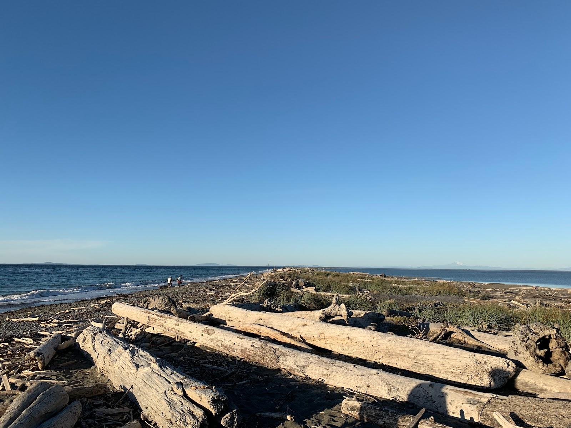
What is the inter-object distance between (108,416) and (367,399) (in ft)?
10.5

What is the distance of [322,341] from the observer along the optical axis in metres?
6.15

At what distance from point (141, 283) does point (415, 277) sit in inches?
1325

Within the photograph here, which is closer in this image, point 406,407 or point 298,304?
point 406,407

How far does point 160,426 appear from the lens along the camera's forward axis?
3443 mm

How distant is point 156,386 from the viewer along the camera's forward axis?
12.8ft

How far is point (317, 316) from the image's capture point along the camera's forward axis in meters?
7.25

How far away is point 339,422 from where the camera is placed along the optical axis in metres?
3.76

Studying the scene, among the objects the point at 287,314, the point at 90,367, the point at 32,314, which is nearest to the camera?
the point at 90,367

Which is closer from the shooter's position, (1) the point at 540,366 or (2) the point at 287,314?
(1) the point at 540,366

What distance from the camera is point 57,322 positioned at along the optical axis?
10.3m

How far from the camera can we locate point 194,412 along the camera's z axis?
3330mm

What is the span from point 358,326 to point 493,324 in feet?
11.9

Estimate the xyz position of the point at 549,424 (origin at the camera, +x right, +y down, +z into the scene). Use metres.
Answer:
(2.52, 2.01, 3.10)

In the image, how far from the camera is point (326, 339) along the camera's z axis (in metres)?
6.09

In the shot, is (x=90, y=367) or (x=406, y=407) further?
(x=90, y=367)

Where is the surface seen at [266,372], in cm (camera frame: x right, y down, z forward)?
(-33, 268, 550)

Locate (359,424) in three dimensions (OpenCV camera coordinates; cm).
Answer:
(84, 241, 371)

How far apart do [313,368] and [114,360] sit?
3.12 m

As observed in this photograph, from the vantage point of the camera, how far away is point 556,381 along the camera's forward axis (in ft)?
13.5

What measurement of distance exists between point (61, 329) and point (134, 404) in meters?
6.58

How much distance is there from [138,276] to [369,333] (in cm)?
5178

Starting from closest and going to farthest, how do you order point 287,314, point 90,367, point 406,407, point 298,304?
point 406,407
point 90,367
point 287,314
point 298,304
